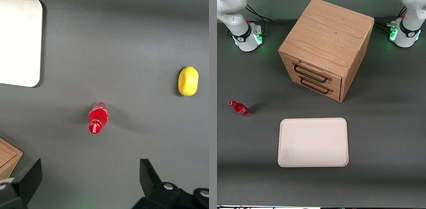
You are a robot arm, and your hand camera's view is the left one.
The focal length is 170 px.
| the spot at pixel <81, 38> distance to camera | 51.2 centimeters |
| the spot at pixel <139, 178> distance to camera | 60.1 centimeters |
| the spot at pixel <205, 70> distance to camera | 51.3 centimeters |
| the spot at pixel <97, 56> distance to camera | 52.1 centimeters |
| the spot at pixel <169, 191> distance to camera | 9.2 centimeters |
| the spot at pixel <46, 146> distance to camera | 59.5 centimeters |
